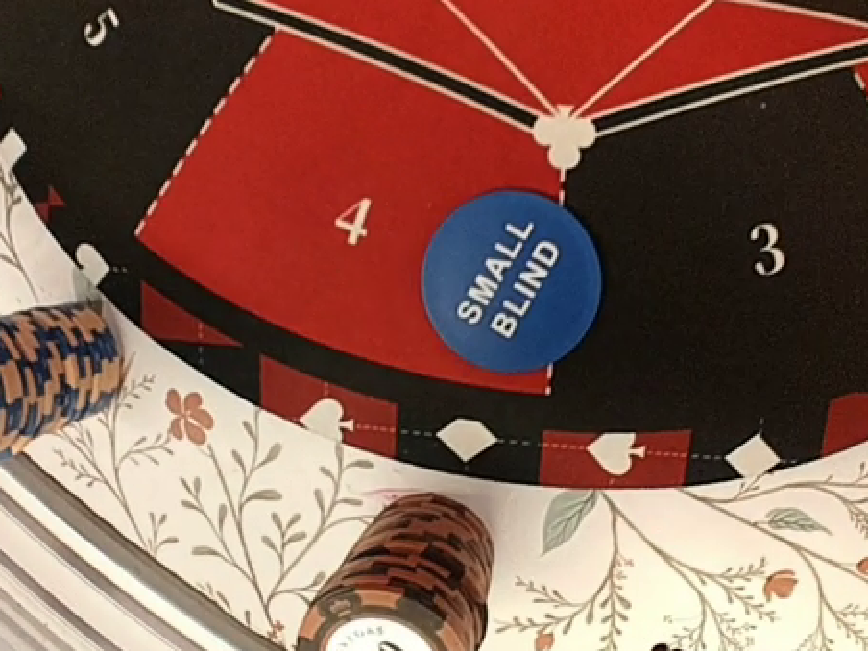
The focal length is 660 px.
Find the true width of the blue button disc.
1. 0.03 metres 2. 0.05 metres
2.
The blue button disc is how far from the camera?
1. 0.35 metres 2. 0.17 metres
2.
